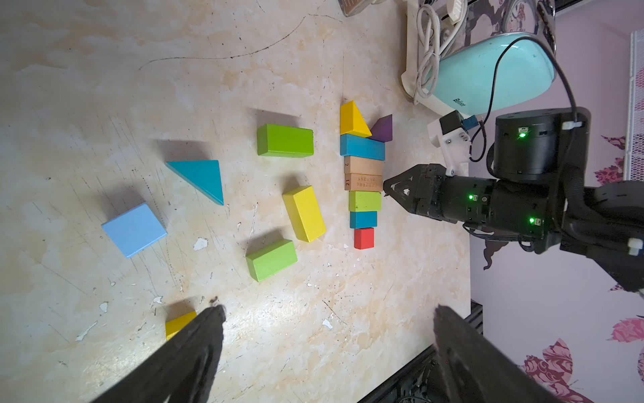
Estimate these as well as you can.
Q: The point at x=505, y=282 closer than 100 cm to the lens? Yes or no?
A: yes
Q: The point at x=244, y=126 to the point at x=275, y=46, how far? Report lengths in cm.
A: 10.7 cm
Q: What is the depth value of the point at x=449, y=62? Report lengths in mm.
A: 372 mm
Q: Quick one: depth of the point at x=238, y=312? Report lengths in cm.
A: 24.9 cm
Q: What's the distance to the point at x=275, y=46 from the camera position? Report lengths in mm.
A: 282 mm
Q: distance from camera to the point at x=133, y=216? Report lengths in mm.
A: 174 mm
